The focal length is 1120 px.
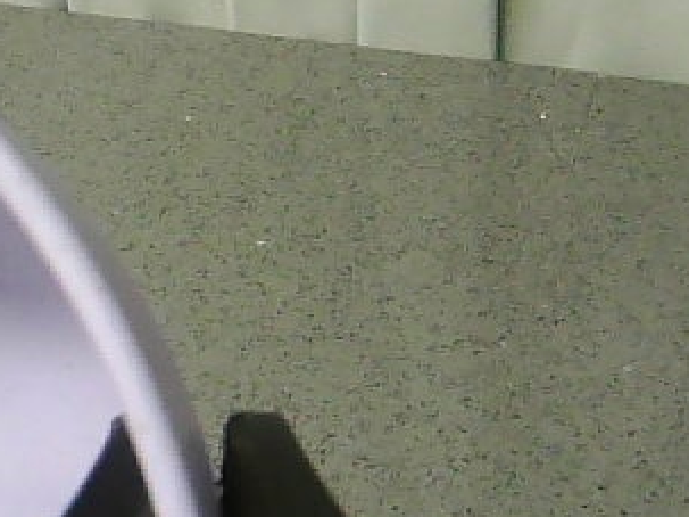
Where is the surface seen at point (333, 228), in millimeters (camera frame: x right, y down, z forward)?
(-7, -17, 645)

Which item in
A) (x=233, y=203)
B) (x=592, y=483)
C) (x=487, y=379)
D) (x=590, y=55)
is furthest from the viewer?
(x=590, y=55)

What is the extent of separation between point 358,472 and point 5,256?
0.41m

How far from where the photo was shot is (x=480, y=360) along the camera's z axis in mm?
572

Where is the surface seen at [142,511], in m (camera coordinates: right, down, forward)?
(-0.017, 0.021, 0.093)

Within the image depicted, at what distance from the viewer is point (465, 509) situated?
1.680 ft

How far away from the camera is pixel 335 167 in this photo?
26.89 inches

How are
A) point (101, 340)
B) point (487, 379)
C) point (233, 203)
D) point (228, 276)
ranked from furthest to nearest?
point (233, 203) > point (228, 276) > point (487, 379) > point (101, 340)

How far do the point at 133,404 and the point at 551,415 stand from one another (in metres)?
0.47

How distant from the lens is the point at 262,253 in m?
0.63

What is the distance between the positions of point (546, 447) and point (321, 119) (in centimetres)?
27.4

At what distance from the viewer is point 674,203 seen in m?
0.65

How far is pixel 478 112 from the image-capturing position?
71.5 cm

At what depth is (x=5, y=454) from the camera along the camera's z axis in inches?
5.72

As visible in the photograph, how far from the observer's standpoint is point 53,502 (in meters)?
0.14

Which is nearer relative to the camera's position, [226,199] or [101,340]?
[101,340]

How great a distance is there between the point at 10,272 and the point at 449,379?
443mm

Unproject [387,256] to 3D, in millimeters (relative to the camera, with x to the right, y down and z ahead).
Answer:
(23, -1, 628)

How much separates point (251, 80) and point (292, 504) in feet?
2.21

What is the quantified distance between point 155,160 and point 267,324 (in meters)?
0.16

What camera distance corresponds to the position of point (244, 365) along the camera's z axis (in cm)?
57.5

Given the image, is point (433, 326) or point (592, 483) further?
point (433, 326)

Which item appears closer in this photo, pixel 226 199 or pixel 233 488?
pixel 233 488
